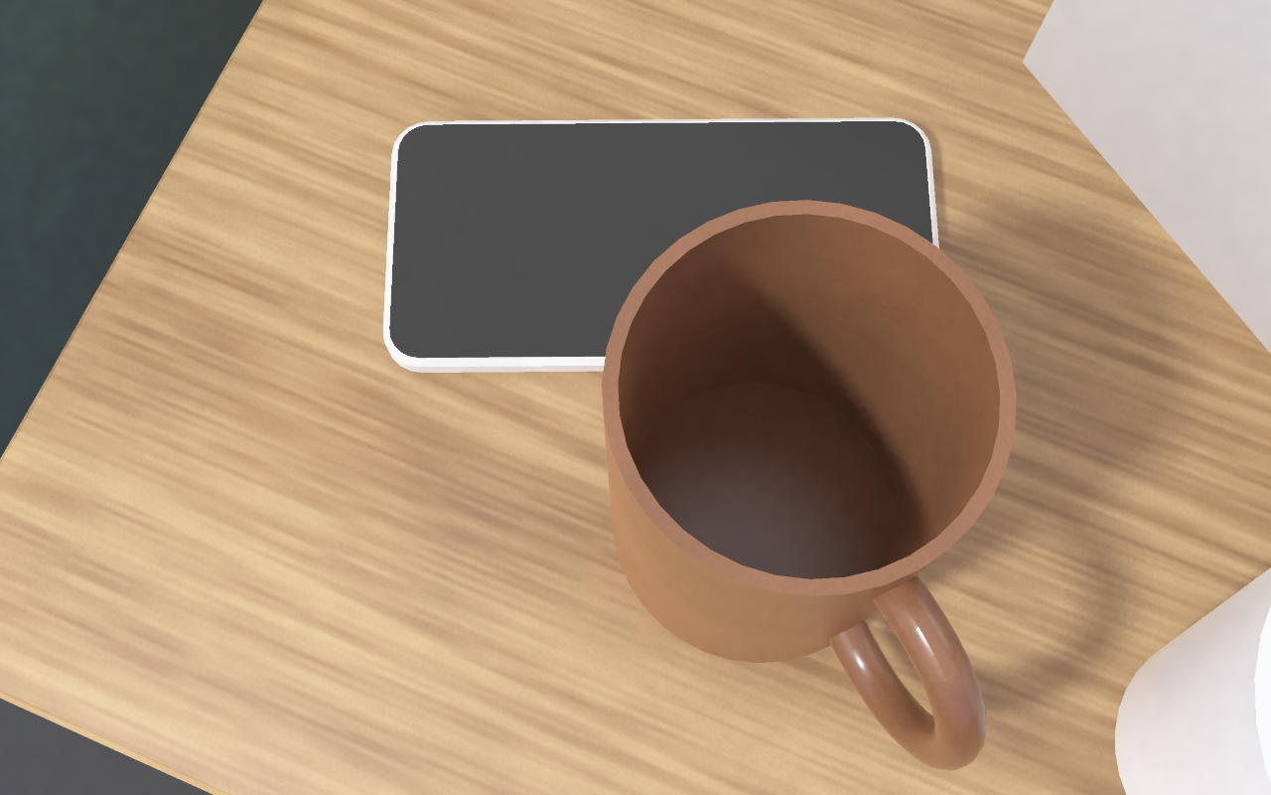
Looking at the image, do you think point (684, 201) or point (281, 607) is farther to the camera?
point (684, 201)

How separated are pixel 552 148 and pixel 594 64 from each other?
0.114 ft

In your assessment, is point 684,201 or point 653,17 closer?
point 684,201

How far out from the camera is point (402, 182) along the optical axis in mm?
378

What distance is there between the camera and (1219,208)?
35.5cm

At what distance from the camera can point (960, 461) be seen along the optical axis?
0.28 m

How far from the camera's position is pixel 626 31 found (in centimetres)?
40.1

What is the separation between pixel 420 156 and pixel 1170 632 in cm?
23.8

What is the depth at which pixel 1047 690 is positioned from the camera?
0.34 metres

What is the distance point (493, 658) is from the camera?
34.7 cm

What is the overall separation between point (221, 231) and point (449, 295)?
0.231 feet

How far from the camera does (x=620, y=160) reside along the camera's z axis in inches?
14.95

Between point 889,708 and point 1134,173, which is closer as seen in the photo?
point 889,708

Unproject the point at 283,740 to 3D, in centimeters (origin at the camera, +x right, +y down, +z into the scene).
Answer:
(-8.9, 8.6, 34.1)

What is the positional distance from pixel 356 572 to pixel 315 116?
13.5cm

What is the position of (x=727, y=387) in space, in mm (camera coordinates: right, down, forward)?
(25, -3, 364)

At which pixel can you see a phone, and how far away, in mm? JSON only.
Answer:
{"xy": [592, 217], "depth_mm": 375}

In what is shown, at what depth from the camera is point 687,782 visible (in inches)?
13.32
